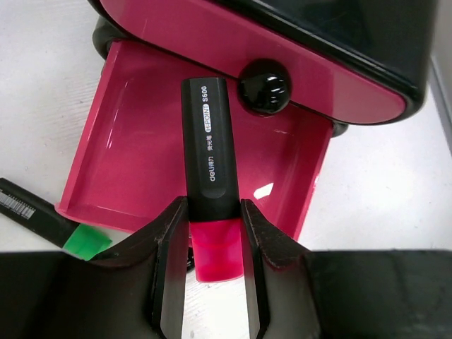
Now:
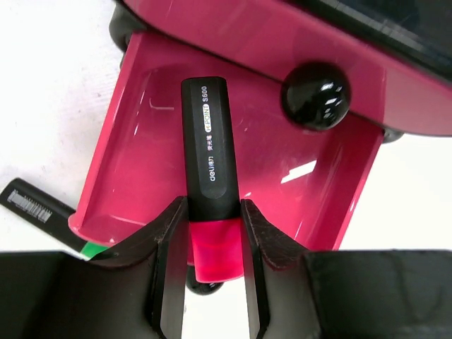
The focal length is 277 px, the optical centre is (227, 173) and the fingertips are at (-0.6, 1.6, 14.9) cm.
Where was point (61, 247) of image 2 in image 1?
[51, 245]
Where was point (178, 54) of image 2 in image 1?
[152, 58]
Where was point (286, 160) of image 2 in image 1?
[251, 152]
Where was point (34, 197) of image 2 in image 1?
[18, 195]
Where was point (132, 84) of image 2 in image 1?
[112, 87]
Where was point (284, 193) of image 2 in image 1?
[251, 182]
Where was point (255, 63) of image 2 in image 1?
[214, 64]
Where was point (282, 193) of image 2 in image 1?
[250, 183]
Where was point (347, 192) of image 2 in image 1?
[305, 181]
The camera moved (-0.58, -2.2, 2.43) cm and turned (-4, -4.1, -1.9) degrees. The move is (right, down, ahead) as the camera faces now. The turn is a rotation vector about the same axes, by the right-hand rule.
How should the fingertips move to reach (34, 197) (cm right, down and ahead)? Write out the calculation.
In image 1: (18, 195)
Lens distortion: small
Without the rotation = (18, 195) rotated by (4, 4.1, 1.9) degrees = (48, 169)
Disparity in y = 169 − 197 = -28 px
Pixels from centre = 169 − 173 = -4 px
Depth = (focal length × move down − pixels from centre × move ahead) ÷ disparity = (277 × (-2.2) − (-4) × 2.43) ÷ (-28) = (-609.4 − (-9.72)) ÷ (-28) = -599.68 ÷ (-28) = 21.4 cm
Right of the camera ≈ -15.1 cm
Down from the camera ≈ 1.9 cm
From the fingertips = (right, down, depth) − fingertips = (-15.1, 1.9, 21.4) − (-0.6, 1.6, 14.9) = (-14.5, 0.3, 6.5) cm
If I closed now, would that point be between the fingertips? no
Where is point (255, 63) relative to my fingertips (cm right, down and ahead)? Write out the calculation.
In image 1: (214, 64)
Lens distortion: small
Without the rotation = (214, 64) rotated by (4, 4.1, 1.9) degrees = (238, 41)
Disparity in y = 41 − 63 = -22 px
Pixels from centre = 41 − 173 = -132 px
Depth = (focal length × move down − pixels from centre × move ahead) ÷ disparity = (277 × (-2.2) − (-132) × 2.43) ÷ (-22) = (-609.4 − (-320.76)) ÷ (-22) = -288.64 ÷ (-22) = 13.1 cm
Right of the camera = (x − centre x) × depth ÷ focal length = (255 − 227) × 13.1 ÷ 277 = 1.3 cm
Down from the camera = (y − centre y) × depth ÷ focal length = (63 − 173) × 13.1 ÷ 277 = -5.2 cm
From the fingertips = (right, down, depth) − fingertips = (1.3, -5.2, 13.1) − (-0.6, 1.6, 14.9) = (1.9, -6.8, -1.8) cm
If I closed now, would that point be between the fingertips? no
